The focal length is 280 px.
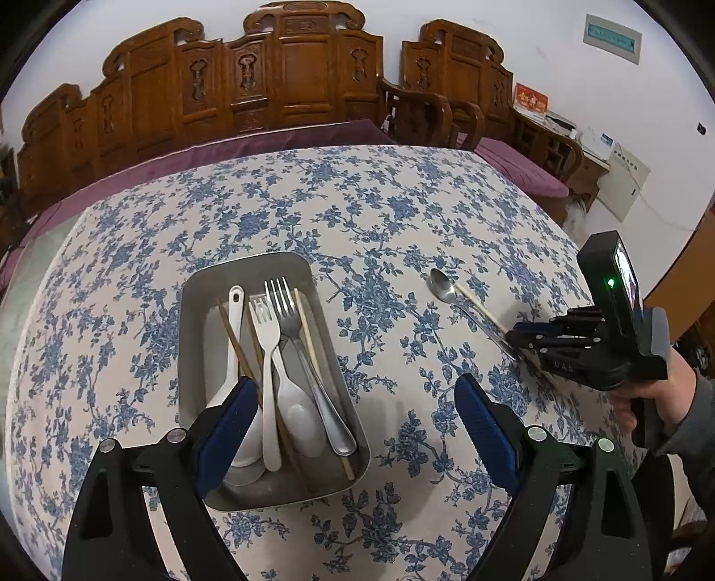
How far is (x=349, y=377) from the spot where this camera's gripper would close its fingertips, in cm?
11.3

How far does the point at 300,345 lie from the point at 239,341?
6.0cm

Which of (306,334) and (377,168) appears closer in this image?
(306,334)

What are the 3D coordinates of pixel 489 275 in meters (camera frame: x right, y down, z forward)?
(0.177, -0.039, 0.337)

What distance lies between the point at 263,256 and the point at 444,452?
0.241 metres

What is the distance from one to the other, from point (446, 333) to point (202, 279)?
0.252 metres

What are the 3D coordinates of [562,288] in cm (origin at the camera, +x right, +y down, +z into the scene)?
(31.9, -2.4, 33.9)

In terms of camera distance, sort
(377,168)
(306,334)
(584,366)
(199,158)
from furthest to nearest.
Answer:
(199,158), (377,168), (306,334), (584,366)

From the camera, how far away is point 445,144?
68.8 cm

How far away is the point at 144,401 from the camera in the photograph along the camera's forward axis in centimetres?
19.6

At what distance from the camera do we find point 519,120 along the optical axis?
1.086m

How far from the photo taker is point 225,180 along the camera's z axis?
1.465 feet

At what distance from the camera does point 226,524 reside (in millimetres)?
146

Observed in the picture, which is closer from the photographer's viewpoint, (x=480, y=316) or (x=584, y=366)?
(x=584, y=366)

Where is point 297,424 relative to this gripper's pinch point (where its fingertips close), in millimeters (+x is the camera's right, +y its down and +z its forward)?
(-45, 56, 60)

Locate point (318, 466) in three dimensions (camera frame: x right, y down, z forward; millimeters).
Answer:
(-30, 128, 188)

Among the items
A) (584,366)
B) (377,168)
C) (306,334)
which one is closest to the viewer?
(584,366)

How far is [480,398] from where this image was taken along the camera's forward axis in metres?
0.094

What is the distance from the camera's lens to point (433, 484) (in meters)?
0.183

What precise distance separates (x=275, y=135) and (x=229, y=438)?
43.65 inches

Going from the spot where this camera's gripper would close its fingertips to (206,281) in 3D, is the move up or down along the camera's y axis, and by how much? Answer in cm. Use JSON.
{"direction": "up", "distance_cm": 5.7}

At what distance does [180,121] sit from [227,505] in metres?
1.324

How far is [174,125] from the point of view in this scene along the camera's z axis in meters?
0.804

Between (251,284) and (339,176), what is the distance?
0.980 ft

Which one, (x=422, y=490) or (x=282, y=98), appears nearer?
(x=422, y=490)

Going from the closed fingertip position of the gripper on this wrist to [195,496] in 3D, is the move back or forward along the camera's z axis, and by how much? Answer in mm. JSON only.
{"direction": "back", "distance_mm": 83}

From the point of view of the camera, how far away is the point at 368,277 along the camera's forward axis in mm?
314
